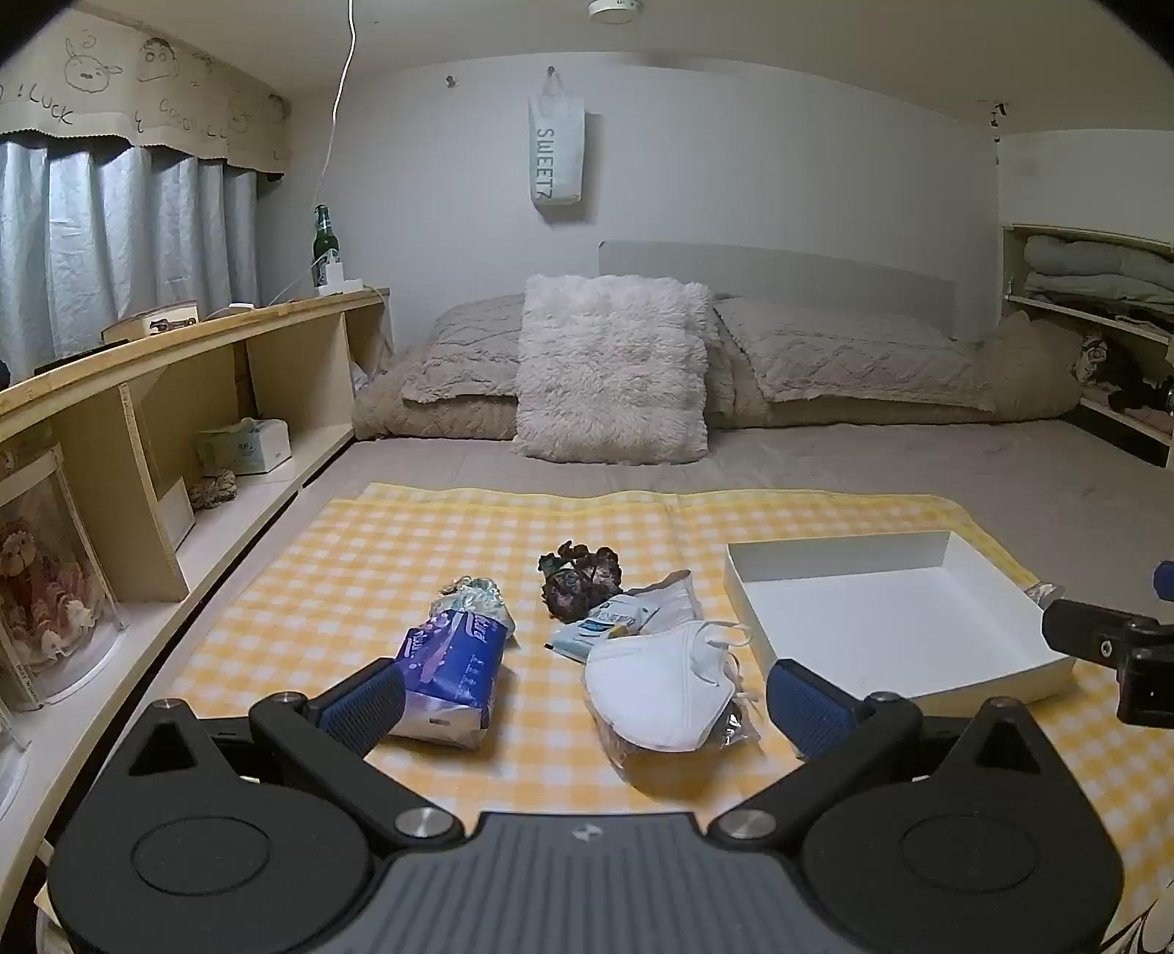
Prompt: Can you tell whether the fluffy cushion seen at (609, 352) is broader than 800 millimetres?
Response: no

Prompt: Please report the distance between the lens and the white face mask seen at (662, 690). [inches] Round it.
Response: 15

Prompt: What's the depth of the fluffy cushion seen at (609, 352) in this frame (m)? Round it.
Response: 0.94

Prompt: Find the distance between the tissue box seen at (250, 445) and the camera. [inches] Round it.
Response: 32

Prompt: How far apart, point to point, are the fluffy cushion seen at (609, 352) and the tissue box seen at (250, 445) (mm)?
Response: 659

